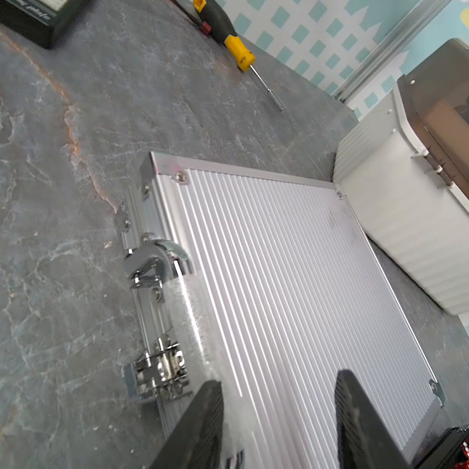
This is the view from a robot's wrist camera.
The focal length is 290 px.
**Question:** Work out whether, in its camera frame, the gripper shifts up or down to point straight at the taped chrome handle near (157, 261).
a: down
b: up
**Answer:** b

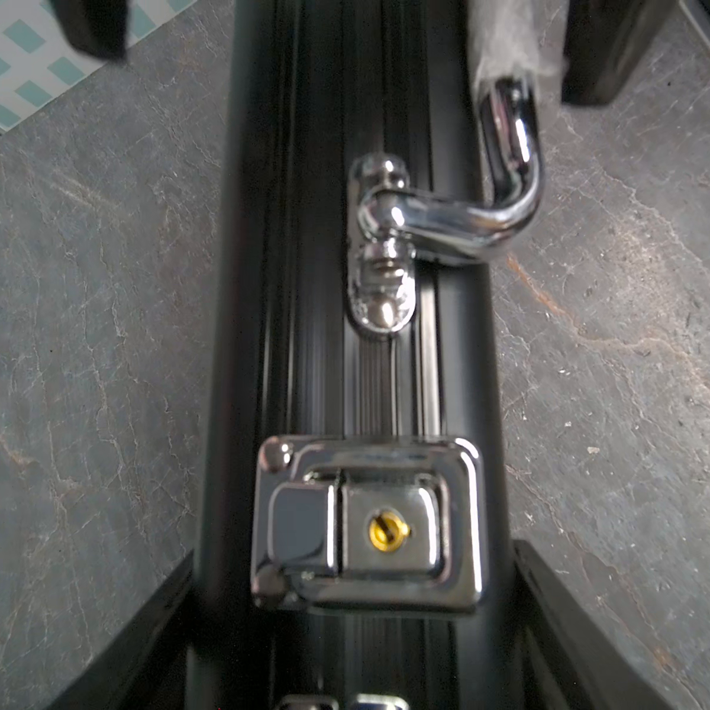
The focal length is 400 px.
**Question:** Work out whether, in its camera frame, the gripper shifts up or down to point straight at the chrome latch near (367, 511).
a: down
b: up
**Answer:** b

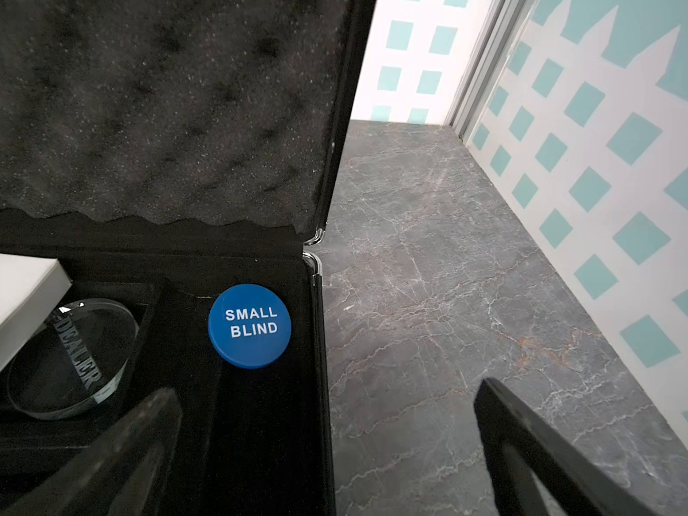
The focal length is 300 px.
**Question:** Work out whether, in its camera frame, the gripper shifts up or down to point straight at the black case near (253, 454).
a: up
b: down
**Answer:** b

